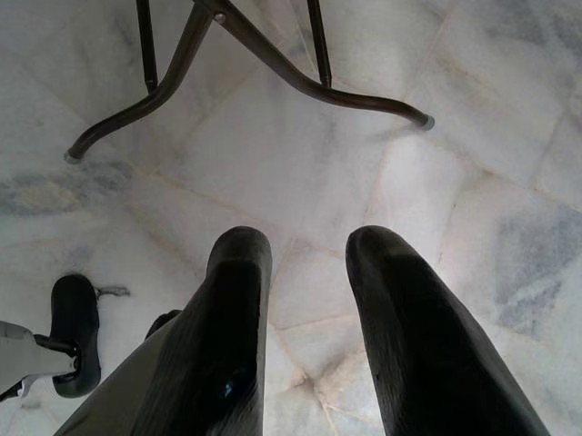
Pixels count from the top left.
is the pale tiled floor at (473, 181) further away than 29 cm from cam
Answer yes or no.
Yes
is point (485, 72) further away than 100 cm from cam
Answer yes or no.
No
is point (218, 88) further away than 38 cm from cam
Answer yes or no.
Yes
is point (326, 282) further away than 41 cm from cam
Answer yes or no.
Yes
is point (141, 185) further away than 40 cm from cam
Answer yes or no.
Yes
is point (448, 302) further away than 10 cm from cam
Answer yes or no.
No
